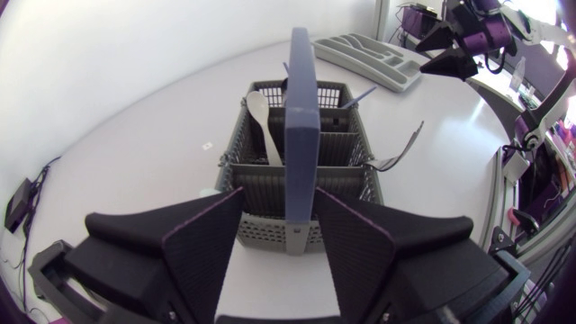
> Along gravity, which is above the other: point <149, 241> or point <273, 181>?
point <149, 241>
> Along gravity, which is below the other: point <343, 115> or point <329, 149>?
point <329, 149>
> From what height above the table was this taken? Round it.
0.27 metres
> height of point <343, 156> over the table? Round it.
0.07 metres
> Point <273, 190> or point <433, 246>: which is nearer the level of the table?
point <273, 190>
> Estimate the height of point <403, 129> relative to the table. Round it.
0.00 metres
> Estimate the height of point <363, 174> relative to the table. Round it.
0.09 metres
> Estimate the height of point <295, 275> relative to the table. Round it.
0.00 metres
